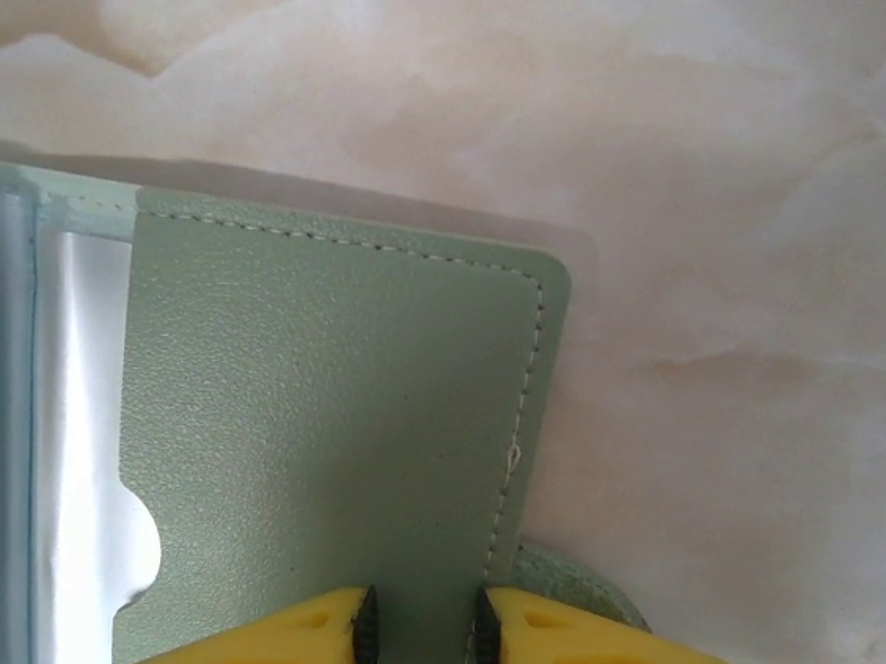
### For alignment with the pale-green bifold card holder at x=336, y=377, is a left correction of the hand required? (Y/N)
Y

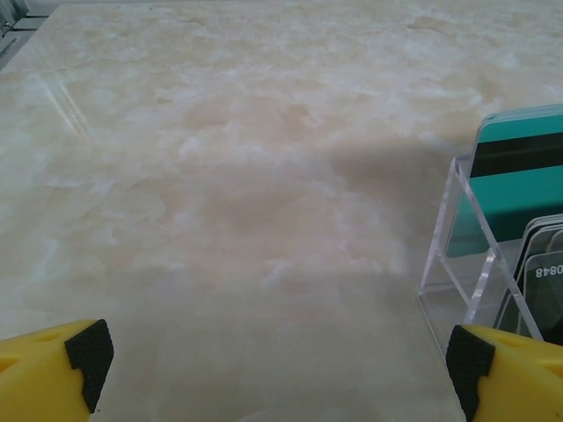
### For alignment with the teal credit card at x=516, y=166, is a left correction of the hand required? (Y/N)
N

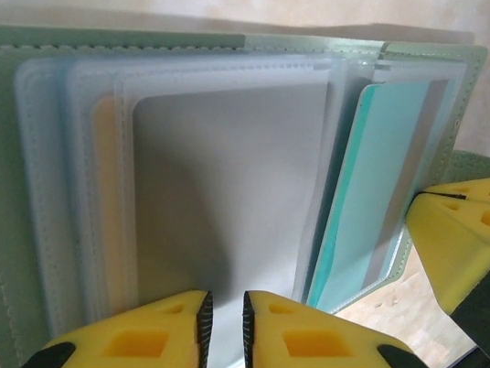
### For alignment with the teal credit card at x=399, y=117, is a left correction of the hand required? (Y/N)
N

